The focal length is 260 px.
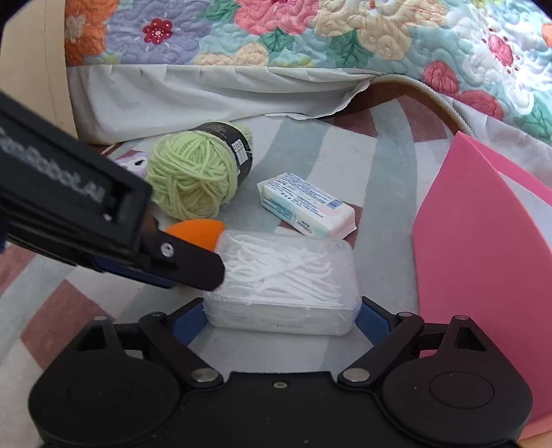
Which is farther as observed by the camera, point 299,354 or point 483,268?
point 299,354

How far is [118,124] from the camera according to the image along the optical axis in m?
0.316

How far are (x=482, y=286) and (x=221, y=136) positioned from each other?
21.2 cm

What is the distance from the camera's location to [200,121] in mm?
330

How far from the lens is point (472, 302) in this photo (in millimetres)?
108

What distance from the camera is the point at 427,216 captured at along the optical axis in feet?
0.643

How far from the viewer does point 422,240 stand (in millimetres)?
200

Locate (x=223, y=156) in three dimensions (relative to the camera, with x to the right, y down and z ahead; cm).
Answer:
(-4.3, -6.6, 18.6)

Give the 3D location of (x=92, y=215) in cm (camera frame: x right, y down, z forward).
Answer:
(-4.0, -0.6, 4.4)

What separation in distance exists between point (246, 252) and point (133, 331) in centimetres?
9.2

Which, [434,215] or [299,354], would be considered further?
[434,215]

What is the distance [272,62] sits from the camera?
0.286 meters

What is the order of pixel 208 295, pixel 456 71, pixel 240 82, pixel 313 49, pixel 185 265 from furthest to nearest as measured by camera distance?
pixel 240 82 → pixel 313 49 → pixel 456 71 → pixel 208 295 → pixel 185 265

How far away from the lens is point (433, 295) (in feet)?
0.514

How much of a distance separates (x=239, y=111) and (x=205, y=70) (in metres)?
0.082

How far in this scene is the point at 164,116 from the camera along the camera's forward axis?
1.058ft

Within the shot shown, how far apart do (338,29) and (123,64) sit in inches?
12.16

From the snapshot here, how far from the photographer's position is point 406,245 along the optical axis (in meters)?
0.221

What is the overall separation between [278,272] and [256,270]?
0.042 feet

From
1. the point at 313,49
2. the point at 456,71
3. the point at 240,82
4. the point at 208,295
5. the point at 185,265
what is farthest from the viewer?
the point at 240,82

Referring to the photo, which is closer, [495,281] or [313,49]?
[495,281]

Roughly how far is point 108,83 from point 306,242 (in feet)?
1.304

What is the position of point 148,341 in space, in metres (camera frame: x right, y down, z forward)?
(-0.042, 0.032, 0.070)
